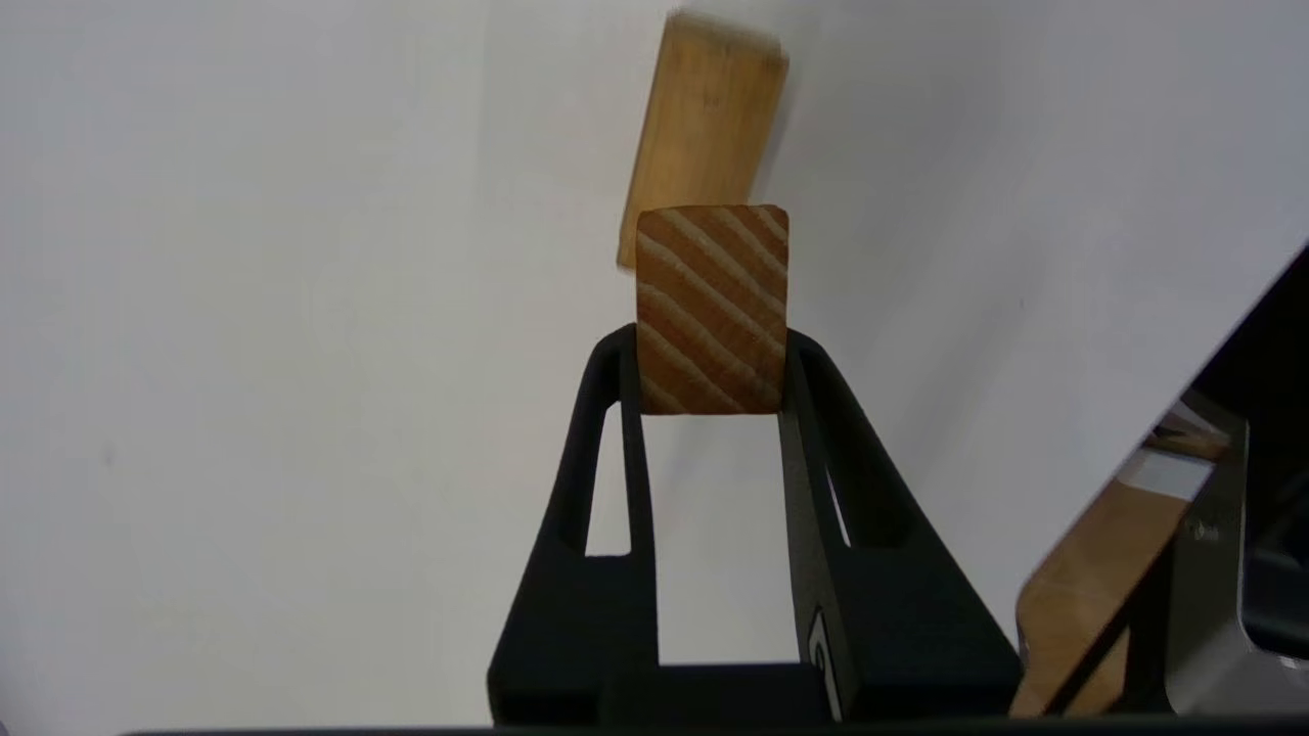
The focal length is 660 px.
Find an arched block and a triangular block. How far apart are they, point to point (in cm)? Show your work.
Arched block: at (706, 134), depth ≈ 15.6 cm
Triangular block: at (712, 308), depth ≈ 10.9 cm
Offset across the image ≈ 4.6 cm
Depth offset = 15.6 − 10.9 = 4.7 cm
Straight-line distance = √(offset across the image² + depth offset²) = √(4.6² + 4.7²) = 6.6 cm
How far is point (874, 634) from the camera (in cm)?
6.8
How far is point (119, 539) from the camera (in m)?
0.352
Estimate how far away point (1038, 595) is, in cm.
28.7
